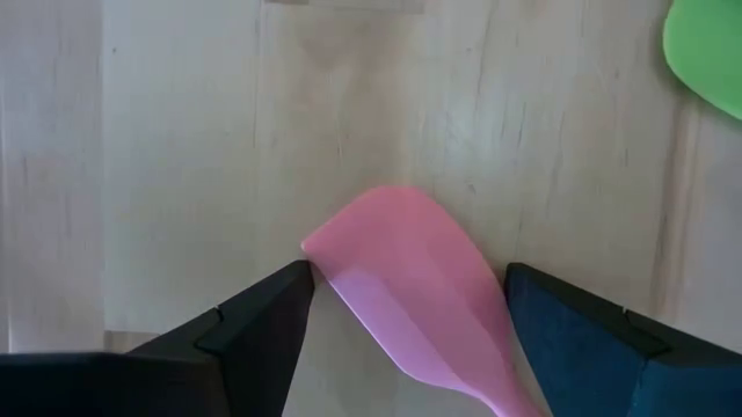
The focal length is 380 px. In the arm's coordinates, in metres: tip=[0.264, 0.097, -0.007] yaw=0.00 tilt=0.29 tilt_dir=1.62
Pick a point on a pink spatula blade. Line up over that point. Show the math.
Pink spatula blade: pixel (413, 289)
Where the gripper would land: (409, 277)
Error right in the image ≈ 0.001 m
Error up in the image ≈ -0.001 m
Image right, in the arm's axes = (cos(yaw), sin(yaw)) = (cos(0.00), sin(0.00)) = (1.000, 0.000)
Image up, in the arm's axes = (-sin(yaw), cos(yaw)) = (0.000, 1.000)
Move = error right × image right + error up × image up = 0.001 × (1.000, 0.000) + (-0.001) × (0.000, 1.000) = (0.001, -0.001) m
Target = tip + move = (0.264, 0.097) + (0.001, -0.001) = (0.265, 0.096) m
Distance to move = √(0.001² + (-0.001)²) = 0.001 m
Lined up to begin with (within 0.02 m)? 0.001 < 0.02, so yes
